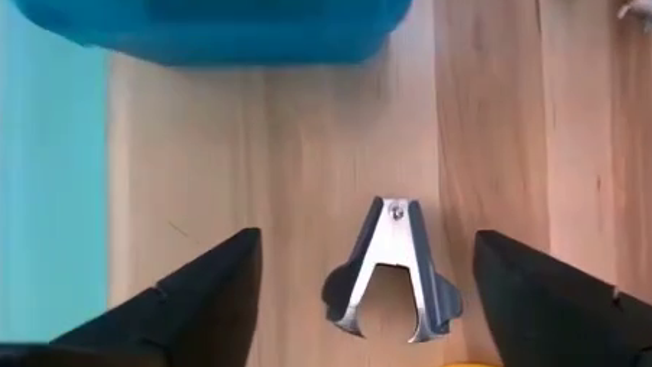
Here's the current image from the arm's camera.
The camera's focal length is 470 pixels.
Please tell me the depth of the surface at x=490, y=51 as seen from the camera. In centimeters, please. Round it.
19 centimeters
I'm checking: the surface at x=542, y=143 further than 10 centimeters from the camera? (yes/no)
yes
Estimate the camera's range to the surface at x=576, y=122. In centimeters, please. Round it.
19 centimeters
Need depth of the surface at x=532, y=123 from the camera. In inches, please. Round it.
8 inches
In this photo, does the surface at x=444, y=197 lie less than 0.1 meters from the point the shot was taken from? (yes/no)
no
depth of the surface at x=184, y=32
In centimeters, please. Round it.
14 centimeters
